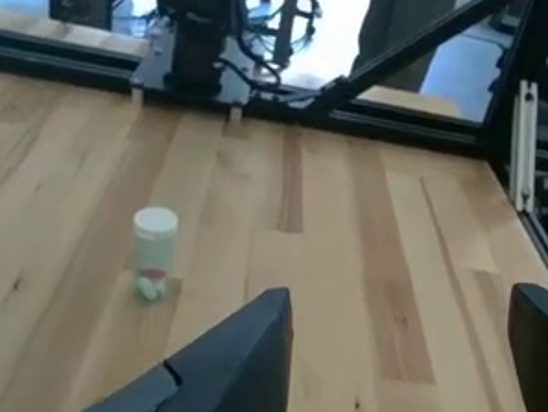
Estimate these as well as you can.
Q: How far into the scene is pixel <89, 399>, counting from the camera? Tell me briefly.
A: 34.2 cm or so.
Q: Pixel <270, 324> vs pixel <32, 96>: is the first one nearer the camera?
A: Yes
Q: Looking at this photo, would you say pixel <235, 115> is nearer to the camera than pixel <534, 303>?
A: No
